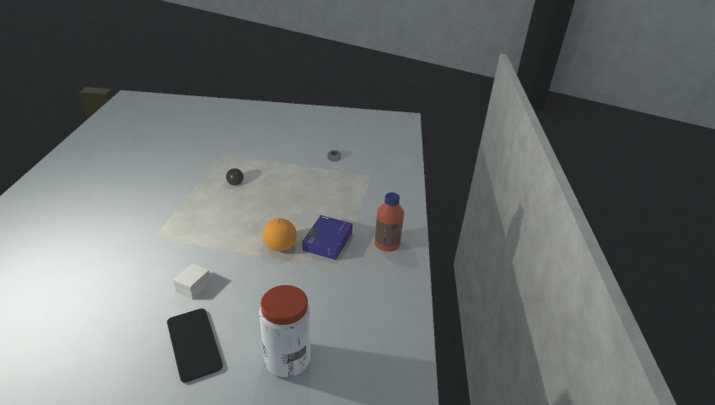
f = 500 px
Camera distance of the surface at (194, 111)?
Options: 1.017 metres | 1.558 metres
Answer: 1.558 metres
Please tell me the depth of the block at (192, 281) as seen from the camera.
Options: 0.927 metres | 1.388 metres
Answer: 0.927 metres
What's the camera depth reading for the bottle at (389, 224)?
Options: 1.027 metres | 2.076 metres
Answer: 1.027 metres
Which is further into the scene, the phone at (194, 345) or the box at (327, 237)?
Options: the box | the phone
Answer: the box
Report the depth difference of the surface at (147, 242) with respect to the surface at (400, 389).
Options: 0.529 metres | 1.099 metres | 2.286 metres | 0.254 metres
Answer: 0.254 metres
